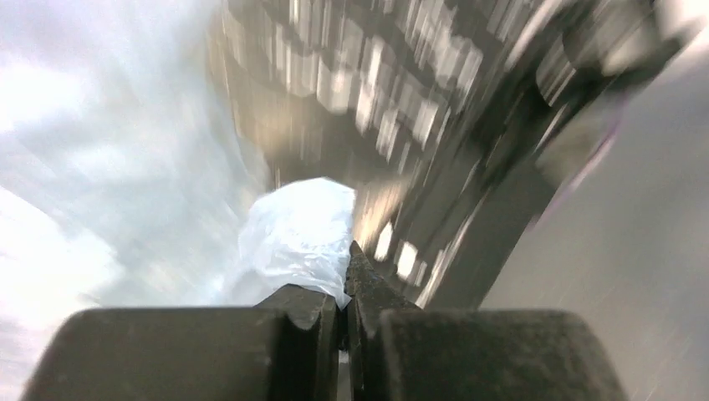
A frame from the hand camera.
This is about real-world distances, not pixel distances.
point-to-point distance the point at (x=88, y=212)–the point at (x=128, y=274): 6 cm
the point at (x=668, y=88) depth estimate: 46 cm
depth reading for the point at (x=602, y=315): 38 cm
camera range to the point at (x=88, y=212): 29 cm
